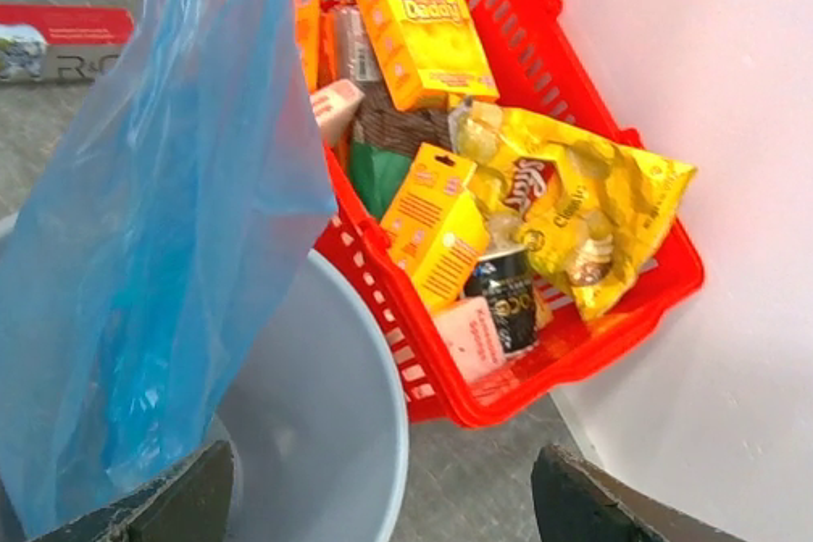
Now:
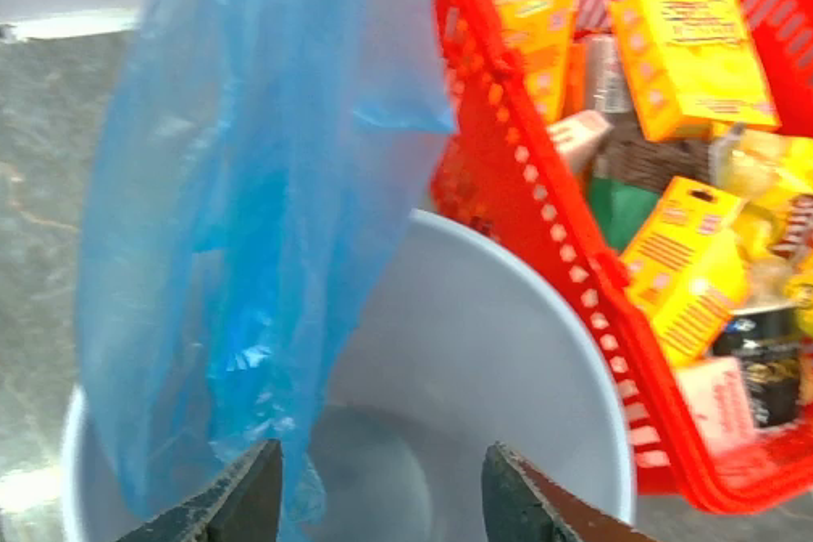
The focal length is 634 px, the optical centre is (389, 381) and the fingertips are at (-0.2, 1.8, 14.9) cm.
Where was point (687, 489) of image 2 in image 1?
[451, 412]
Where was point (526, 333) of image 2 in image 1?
[323, 317]
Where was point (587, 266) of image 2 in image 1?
[354, 233]
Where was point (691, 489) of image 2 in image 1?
[454, 411]
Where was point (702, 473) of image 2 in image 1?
[460, 397]
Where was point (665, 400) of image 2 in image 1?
[427, 342]
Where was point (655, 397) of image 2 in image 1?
[419, 340]
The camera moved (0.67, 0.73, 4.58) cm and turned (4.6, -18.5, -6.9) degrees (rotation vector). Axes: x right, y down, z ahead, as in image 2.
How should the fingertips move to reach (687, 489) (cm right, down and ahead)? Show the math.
In image 1: (451, 412)
Lens distortion: small, but there's too little parallax to triangulate reliably
Depth by eye ~ 34.0 cm
Right of the camera ~ 16.2 cm
Down from the camera ~ 5.8 cm
Offset = (right, down, depth) - fingertips = (16.2, 5.8, 34.0) - (-0.2, 1.8, 14.9) = (16.4, 4.0, 19.1) cm
Would the fingertips close on that exact spot? no
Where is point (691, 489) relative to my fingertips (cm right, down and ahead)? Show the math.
In image 1: (454, 411)
Lens distortion: small, but there's too little parallax to triangulate reliably
Depth by eye ~ 33.8 cm
Right of the camera = (x - centre x) * depth / focal length = (691 - 389) * 33.8 / 634 = 16.1 cm
Down from the camera = (y - centre y) * depth / focal length = (489 - 381) * 33.8 / 634 = 5.8 cm
Offset = (right, down, depth) - fingertips = (16.1, 5.8, 33.8) - (-0.2, 1.8, 14.9) = (16.3, 4.0, 18.9) cm
Would the fingertips close on that exact spot? no
